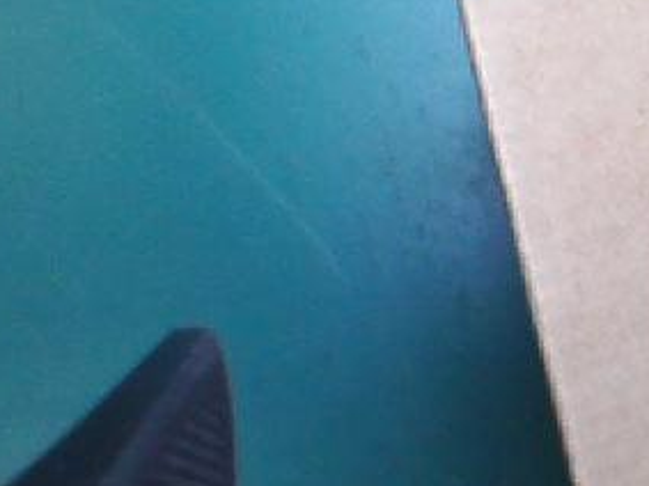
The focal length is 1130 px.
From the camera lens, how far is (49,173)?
1.063 ft

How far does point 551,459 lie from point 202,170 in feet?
0.40

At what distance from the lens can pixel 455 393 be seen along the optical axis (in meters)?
0.30

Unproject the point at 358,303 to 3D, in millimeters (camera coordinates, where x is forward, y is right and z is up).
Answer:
(308, 9, -16)

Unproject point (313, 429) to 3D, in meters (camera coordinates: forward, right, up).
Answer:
(0.311, -0.003, -0.049)

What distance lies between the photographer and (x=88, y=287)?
0.32m

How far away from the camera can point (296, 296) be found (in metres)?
0.31

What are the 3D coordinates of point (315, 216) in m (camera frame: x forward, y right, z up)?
(0.310, -0.002, 0.007)

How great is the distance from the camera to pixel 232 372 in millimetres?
315

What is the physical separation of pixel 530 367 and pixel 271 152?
9.0cm

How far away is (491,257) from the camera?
30.1cm

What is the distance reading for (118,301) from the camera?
320 mm

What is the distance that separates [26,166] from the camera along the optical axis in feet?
1.07

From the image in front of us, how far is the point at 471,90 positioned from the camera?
0.30 metres
